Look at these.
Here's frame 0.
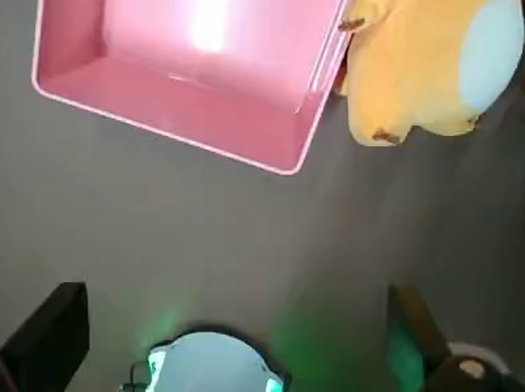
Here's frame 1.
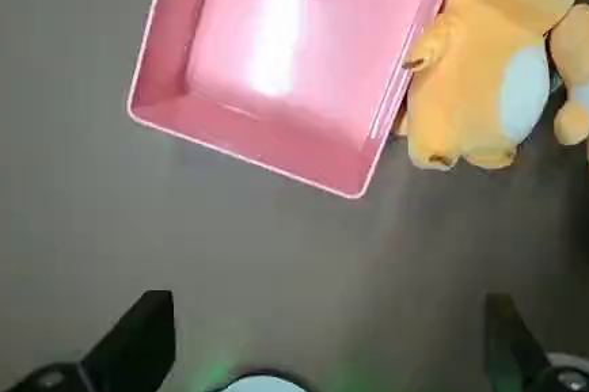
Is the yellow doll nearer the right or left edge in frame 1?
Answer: Right
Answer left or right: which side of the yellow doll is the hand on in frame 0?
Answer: Left
